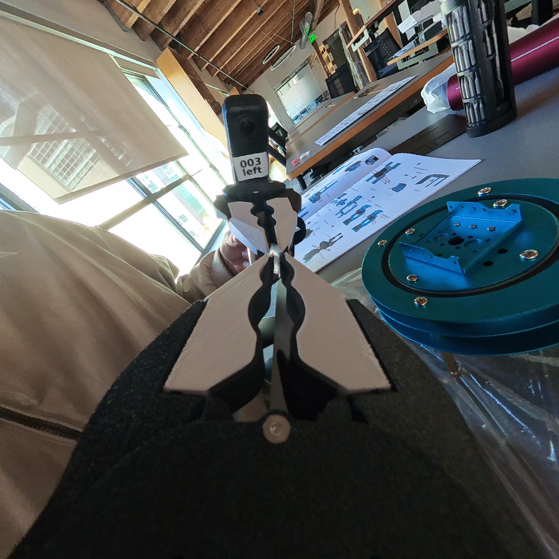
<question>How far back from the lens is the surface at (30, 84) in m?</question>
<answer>About 1.77 meters.</answer>
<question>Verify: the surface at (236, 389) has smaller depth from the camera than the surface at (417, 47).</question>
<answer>Yes.</answer>
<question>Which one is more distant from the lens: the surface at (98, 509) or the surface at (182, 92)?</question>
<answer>The surface at (182, 92).</answer>
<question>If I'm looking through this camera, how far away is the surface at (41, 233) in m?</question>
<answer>About 0.29 meters.</answer>
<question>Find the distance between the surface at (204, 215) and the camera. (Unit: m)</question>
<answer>About 3.58 meters.</answer>
